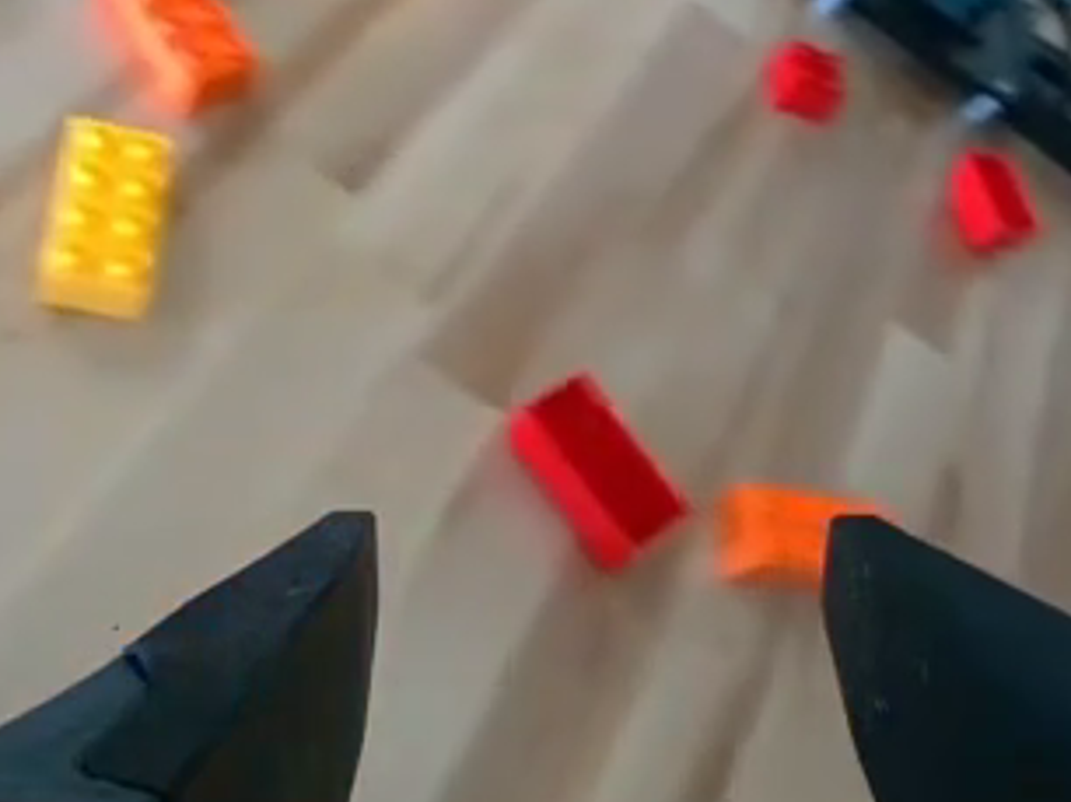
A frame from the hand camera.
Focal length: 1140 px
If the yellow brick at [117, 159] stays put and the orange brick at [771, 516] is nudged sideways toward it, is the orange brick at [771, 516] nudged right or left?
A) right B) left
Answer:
B)
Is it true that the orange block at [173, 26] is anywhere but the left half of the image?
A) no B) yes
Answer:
A)
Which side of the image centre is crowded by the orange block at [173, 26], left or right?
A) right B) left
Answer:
B)
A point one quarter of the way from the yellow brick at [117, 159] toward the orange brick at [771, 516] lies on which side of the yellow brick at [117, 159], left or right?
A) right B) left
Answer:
A)
